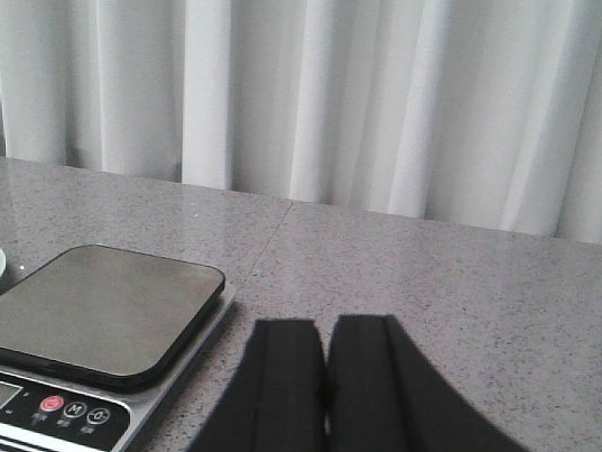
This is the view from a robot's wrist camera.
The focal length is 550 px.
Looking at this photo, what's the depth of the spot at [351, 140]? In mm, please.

Around 716 millimeters

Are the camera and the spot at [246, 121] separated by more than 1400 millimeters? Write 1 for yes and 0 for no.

0

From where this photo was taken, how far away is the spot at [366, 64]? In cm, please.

Around 67.7 centimeters

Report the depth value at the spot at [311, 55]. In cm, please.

Around 65.3 centimeters

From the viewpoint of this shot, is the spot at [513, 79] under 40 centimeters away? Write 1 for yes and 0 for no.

0

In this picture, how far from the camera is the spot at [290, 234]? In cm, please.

Around 62.0 centimeters

